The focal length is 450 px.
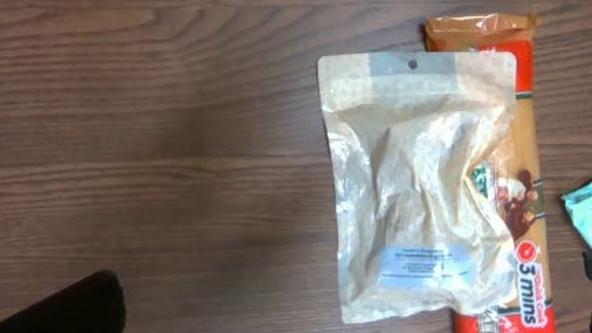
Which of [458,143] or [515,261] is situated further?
[515,261]

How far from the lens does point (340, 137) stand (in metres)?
0.378

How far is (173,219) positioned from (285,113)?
5.09 inches

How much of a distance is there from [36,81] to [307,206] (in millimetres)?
241

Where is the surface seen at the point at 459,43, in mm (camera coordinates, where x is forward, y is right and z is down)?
(350, 136, -102)

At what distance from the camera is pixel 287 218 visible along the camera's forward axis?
1.277ft

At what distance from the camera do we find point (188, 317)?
1.305ft

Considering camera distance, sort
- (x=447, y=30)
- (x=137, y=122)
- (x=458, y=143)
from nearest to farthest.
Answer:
(x=458, y=143) < (x=447, y=30) < (x=137, y=122)

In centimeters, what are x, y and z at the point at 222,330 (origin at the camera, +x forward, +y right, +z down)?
(39.9, -6.1, 14.0)

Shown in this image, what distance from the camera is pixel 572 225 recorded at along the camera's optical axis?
38.9 centimetres

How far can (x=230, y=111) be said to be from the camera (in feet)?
1.247

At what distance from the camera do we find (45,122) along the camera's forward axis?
38.2 centimetres

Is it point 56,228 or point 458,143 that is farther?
point 56,228

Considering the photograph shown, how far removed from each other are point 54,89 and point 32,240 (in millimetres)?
124

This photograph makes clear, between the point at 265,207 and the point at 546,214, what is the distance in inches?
10.10

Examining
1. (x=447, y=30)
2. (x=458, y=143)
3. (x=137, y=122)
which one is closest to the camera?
(x=458, y=143)

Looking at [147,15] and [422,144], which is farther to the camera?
[147,15]

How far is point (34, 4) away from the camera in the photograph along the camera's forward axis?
1.225 ft

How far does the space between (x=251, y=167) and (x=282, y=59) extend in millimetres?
95

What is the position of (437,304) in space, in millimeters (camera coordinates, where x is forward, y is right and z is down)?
(374, 122, 118)

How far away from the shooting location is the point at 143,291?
0.396m

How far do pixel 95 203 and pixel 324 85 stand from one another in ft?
0.694

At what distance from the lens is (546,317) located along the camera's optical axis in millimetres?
364
